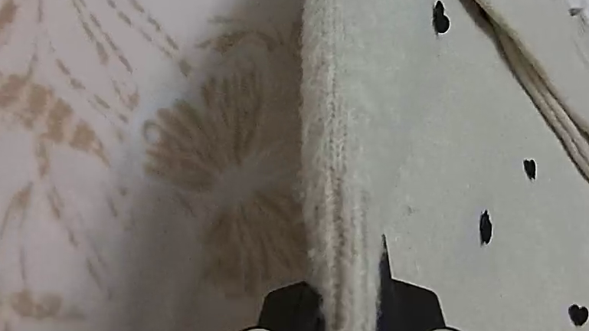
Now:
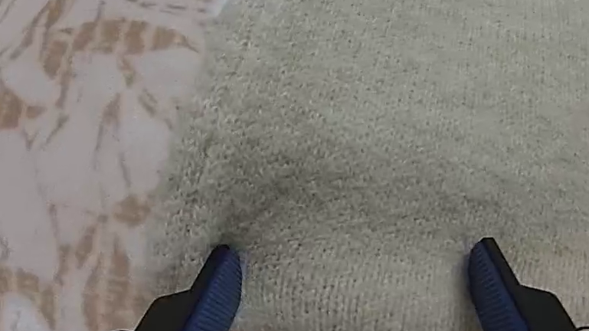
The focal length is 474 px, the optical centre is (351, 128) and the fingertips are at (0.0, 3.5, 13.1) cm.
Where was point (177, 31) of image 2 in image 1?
[96, 134]
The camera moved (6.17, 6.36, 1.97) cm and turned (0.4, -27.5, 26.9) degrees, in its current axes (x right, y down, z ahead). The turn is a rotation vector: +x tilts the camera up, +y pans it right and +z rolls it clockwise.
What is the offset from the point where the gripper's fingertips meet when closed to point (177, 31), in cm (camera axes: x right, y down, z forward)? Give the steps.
In image 1: (96, 134)
Lens distortion: significant, but it mostly cancels in the depth
Without the rotation = (96, 134) rotated by (-0.4, 27.5, -26.9) degrees = (364, 189)
Parallax in x = 364 - 177 = 187 px
Pixels from centre = 364 - 351 = 13 px
Depth = (focal length · move right - pixels from centre · move ahead) / parallax = (474 · 6.17 - 13 · 1.97) / 187 = (2924.58 - 25.61) / 187 = 2898.97 / 187 = 15.5 cm
Right of the camera ≈ -6.1 cm
Down from the camera ≈ -3.4 cm
From the fingertips = (right, down, depth) - fingertips = (-6.1, -3.4, 15.5) - (0.0, 3.5, 13.1) = (-6.1, -6.9, 2.4) cm
Between the fingers? no
